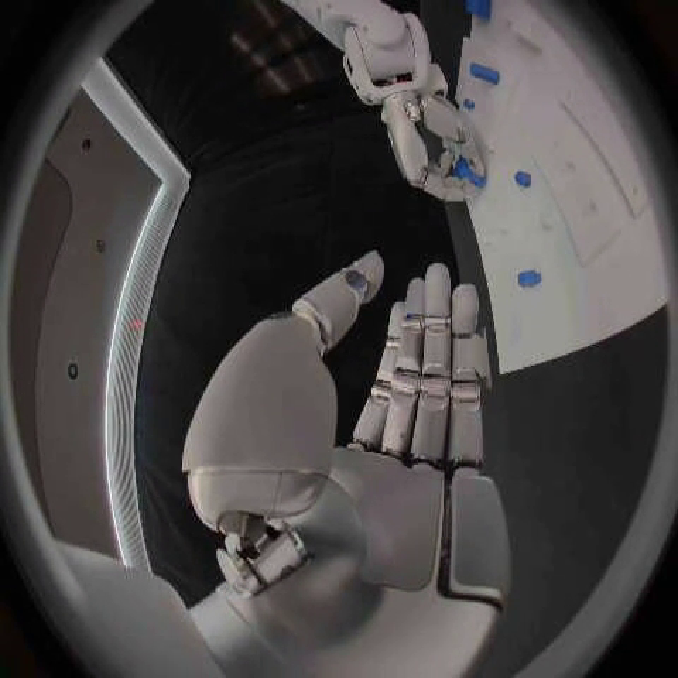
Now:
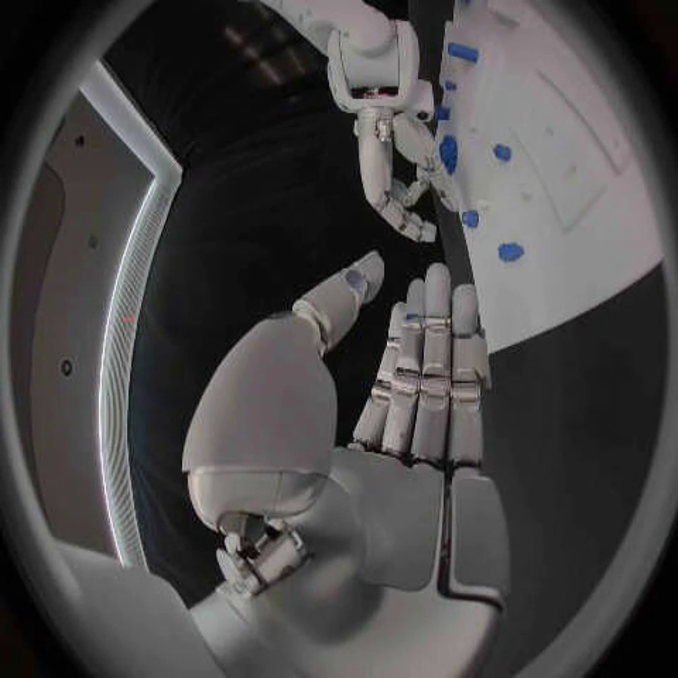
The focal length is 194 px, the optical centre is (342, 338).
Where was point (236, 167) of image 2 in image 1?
[244, 173]
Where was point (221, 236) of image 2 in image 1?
[229, 243]
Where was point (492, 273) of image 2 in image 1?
[508, 296]
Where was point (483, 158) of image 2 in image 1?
[503, 182]
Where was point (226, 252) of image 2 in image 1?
[235, 259]
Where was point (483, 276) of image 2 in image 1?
[499, 298]
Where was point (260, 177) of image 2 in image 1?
[269, 184]
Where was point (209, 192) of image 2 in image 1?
[217, 198]
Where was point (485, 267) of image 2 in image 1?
[501, 290]
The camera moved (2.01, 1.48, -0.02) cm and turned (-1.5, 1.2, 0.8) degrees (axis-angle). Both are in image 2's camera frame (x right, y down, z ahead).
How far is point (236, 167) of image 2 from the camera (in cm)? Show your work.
Same point in image 1: (244, 173)
Lens distortion: too large to triangulate
Estimated depth ≈ 96.6 cm
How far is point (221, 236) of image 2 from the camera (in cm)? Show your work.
Same point in image 1: (229, 243)
Lens distortion: too large to triangulate
Estimated depth ≈ 82.7 cm
